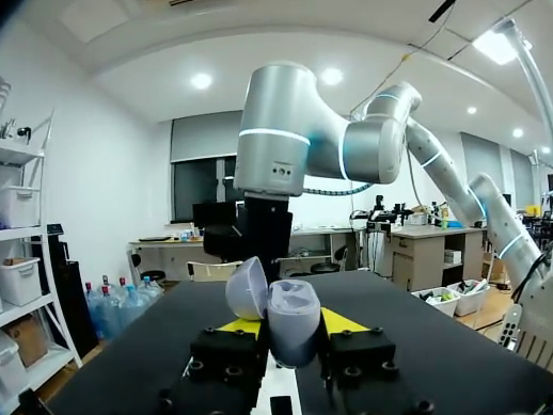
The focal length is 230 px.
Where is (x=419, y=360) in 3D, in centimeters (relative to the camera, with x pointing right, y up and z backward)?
(20.5, -22.0, -22.1)

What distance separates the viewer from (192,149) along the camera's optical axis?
2997mm

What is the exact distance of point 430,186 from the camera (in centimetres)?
276.7

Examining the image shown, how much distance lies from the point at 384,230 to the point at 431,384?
2032mm

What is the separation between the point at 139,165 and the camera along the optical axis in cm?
255.8

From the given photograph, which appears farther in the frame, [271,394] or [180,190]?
[180,190]

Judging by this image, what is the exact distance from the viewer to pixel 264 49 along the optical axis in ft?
5.536

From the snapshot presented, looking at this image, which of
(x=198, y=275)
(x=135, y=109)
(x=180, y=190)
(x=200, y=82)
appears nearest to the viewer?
(x=198, y=275)

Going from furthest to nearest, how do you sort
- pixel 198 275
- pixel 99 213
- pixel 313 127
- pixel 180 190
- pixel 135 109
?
1. pixel 180 190
2. pixel 135 109
3. pixel 99 213
4. pixel 198 275
5. pixel 313 127

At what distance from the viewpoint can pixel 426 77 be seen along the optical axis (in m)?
1.757

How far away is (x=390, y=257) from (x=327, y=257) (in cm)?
78.1

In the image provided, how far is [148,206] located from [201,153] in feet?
3.435

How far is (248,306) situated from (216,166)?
313.9 centimetres

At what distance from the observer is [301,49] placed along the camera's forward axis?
1698 mm

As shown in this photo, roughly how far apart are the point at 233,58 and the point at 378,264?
103.84 inches

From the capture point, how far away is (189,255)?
272.3 centimetres

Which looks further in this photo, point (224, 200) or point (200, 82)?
point (224, 200)

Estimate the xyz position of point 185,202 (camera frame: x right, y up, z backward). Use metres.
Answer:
(-1.297, 0.092, -3.016)

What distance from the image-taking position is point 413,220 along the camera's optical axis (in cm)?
227.2

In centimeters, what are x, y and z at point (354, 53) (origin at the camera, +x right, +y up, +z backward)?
(70.8, 149.2, -168.7)

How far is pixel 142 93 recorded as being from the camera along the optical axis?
2024 millimetres

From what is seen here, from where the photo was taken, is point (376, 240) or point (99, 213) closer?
point (99, 213)

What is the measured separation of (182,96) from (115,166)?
1.133m
